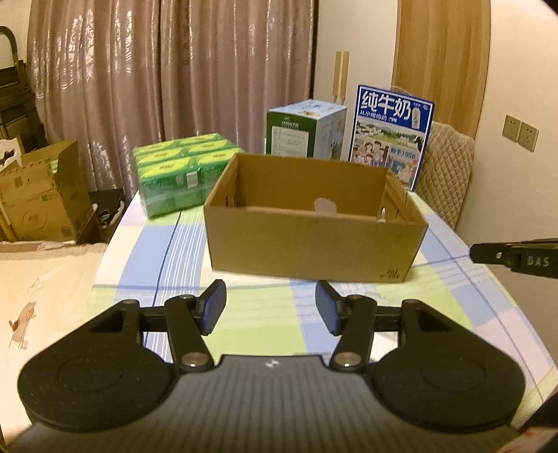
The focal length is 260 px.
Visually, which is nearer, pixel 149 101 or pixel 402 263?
pixel 402 263

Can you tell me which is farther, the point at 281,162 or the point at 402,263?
the point at 281,162

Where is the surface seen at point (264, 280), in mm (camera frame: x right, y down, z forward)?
(-12, 96, 419)

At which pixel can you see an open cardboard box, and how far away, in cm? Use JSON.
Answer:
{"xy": [307, 240], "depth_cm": 37.0}

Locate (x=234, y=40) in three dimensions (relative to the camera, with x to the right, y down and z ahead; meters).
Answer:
(-0.209, -1.007, 1.180)

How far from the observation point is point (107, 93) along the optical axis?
1.207 meters

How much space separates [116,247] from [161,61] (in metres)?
1.178

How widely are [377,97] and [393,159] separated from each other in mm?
187

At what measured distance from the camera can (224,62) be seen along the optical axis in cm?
126.1

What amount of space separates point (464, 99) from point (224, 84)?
123.4 centimetres

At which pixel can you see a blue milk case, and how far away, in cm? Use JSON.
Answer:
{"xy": [391, 136], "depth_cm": 66.3}

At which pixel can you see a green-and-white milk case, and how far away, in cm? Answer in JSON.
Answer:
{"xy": [303, 134], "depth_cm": 55.5}

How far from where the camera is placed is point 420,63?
636 millimetres

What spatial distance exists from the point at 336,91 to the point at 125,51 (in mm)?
1199

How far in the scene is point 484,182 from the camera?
31.70 inches

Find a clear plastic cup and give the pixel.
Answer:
(325, 206)

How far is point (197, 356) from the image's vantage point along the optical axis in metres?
0.062

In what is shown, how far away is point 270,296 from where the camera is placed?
0.391 metres

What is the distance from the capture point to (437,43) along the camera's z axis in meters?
0.592

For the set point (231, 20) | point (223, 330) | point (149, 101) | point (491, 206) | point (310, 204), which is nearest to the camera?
point (223, 330)

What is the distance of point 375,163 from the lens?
72.8 cm
